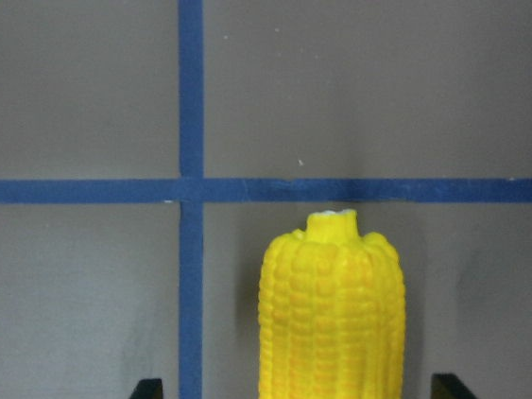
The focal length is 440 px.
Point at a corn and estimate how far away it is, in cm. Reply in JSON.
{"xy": [332, 304], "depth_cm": 14.1}
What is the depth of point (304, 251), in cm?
14.6
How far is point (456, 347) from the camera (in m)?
0.18
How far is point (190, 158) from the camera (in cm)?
17.8
